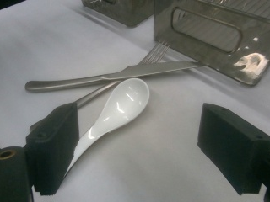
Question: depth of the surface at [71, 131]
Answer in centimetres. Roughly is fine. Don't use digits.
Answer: Nine centimetres

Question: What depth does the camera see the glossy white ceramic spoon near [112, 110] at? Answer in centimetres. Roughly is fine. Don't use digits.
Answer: Twenty centimetres

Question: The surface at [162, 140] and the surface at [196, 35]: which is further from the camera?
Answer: The surface at [196, 35]

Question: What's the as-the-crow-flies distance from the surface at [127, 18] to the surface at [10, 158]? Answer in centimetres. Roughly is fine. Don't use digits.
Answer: Twenty-nine centimetres

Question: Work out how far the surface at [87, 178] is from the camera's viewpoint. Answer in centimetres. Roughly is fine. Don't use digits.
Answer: Sixteen centimetres

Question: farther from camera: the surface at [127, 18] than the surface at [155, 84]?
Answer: Yes

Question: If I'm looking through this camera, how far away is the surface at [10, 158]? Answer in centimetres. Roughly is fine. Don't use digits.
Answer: Six centimetres

